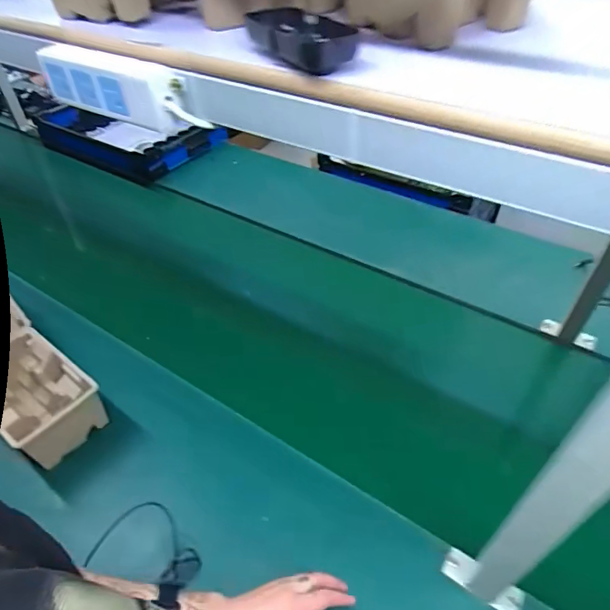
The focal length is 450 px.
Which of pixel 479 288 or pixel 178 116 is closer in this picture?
pixel 178 116

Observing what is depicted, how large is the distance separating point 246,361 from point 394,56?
3.665 feet

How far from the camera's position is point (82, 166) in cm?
162.5

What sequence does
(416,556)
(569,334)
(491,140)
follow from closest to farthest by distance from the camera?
(491,140) → (416,556) → (569,334)

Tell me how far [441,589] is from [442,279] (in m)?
0.714

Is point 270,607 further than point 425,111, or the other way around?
point 270,607

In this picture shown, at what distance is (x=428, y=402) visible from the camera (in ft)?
4.145

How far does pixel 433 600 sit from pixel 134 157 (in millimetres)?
1425

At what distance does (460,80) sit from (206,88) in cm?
21.8

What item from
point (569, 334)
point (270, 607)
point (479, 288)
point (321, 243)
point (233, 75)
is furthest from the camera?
point (321, 243)

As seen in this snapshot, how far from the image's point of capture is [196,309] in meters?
1.371

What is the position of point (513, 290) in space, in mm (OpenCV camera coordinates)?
(511, -36, 1108)

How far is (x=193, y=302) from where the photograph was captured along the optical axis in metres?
1.371

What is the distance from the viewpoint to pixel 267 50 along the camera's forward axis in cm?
37.3

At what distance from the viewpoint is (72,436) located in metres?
0.788

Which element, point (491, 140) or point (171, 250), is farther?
point (171, 250)

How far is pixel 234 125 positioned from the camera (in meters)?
0.402

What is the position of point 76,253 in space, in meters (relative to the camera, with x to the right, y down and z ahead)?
(-0.801, -0.180, 1.580)

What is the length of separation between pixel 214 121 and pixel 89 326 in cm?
75.6

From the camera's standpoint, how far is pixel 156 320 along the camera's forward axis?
1.429 m

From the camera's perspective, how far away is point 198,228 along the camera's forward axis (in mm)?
1342

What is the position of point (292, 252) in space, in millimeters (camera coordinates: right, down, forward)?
(-33, -145, 1236)

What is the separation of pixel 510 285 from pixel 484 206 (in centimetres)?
59.0
